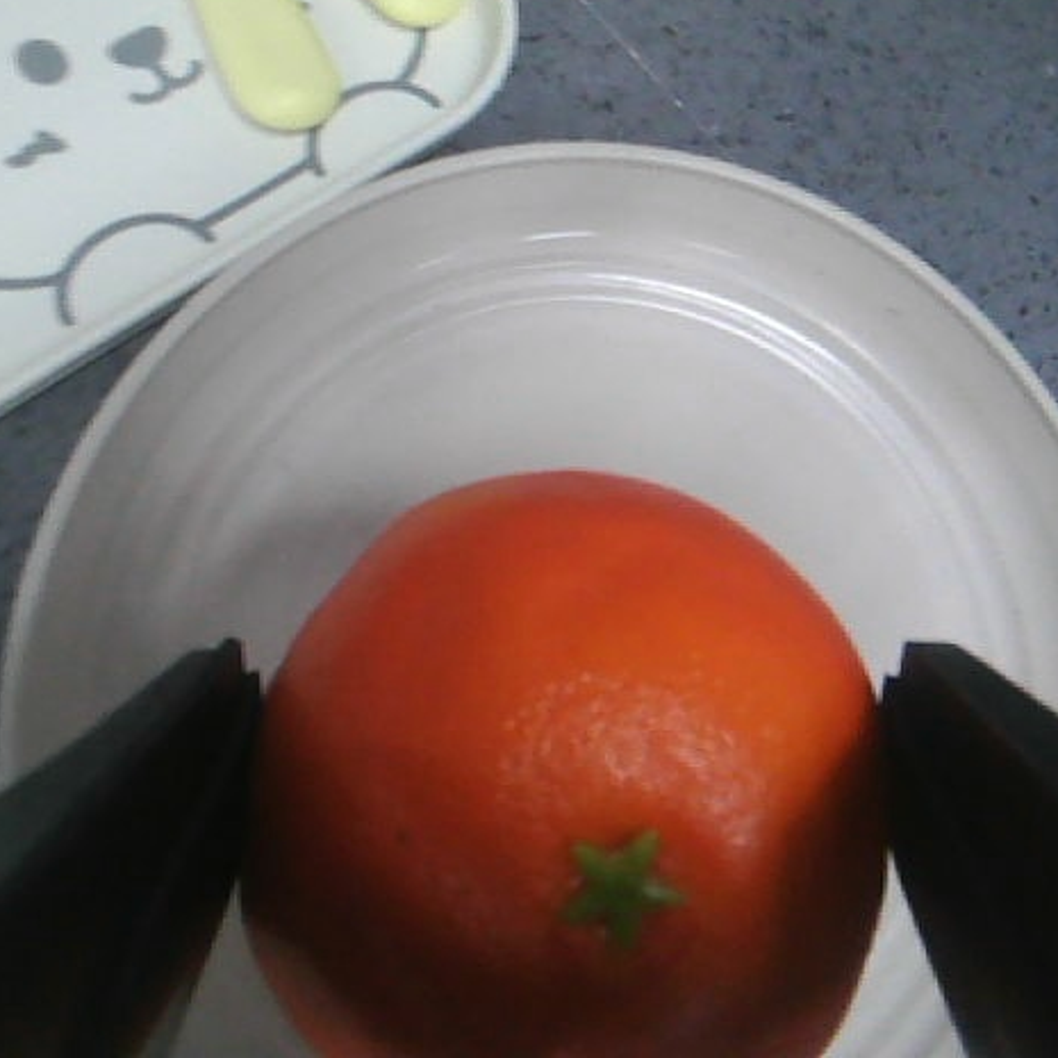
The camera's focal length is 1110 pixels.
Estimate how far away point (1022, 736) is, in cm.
8.9
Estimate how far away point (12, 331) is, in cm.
20.2
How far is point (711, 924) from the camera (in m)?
0.090
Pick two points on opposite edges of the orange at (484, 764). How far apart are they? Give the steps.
Physical size ≈ 5.8 cm
Edge pixels: (260, 764), (877, 764)
Apparent size = 877 - 260 = 617 px
